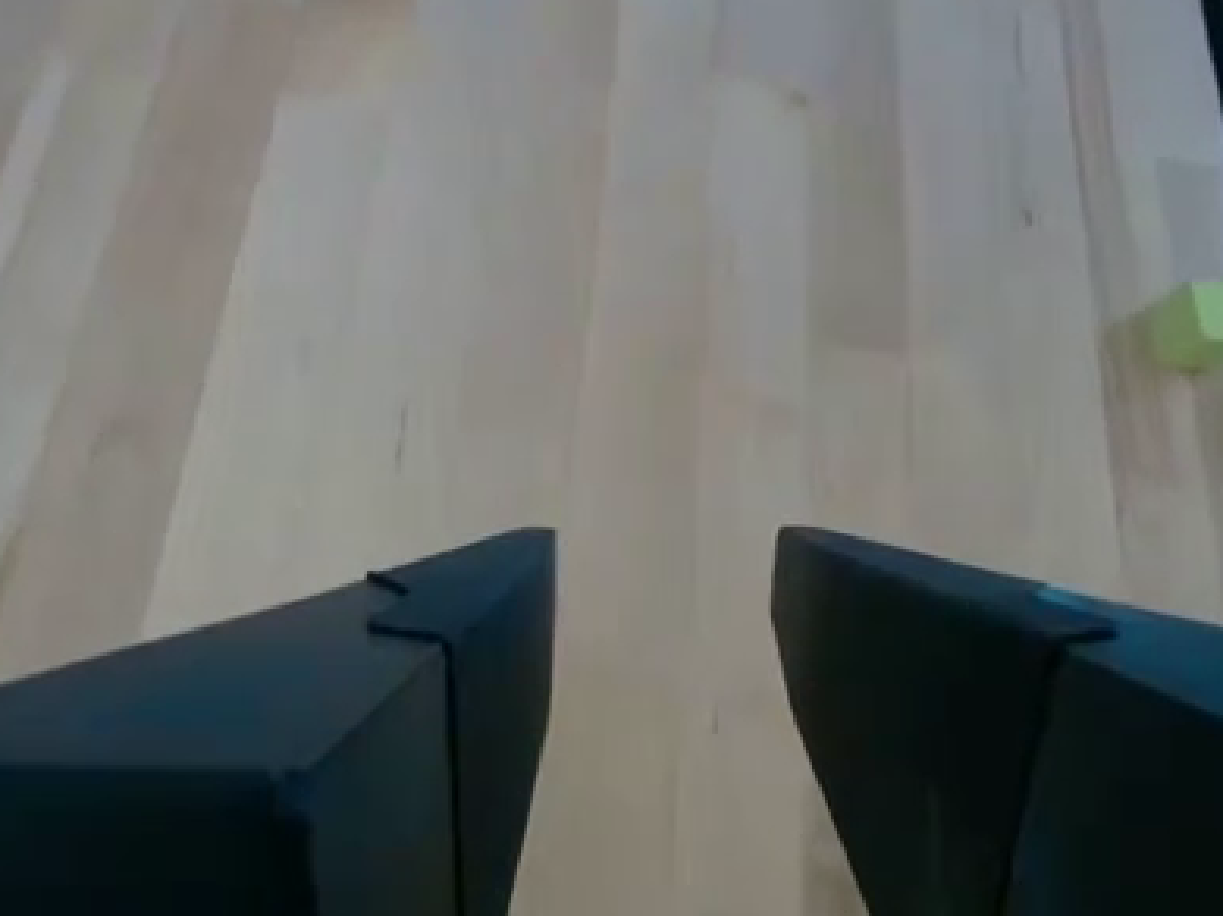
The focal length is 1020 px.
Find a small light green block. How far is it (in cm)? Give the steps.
Location: (1205, 315)
Opposite edges: (1204, 283), (1204, 371)
Size in pixels = 371 − 283 = 88 px
True size ≈ 3.9 cm
Distance = focal length × true size / size in pixels = 1020 × 3.9 / 88 = 45.2 cm
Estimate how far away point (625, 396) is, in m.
0.41
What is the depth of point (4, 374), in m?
0.36
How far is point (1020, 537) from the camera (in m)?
0.42
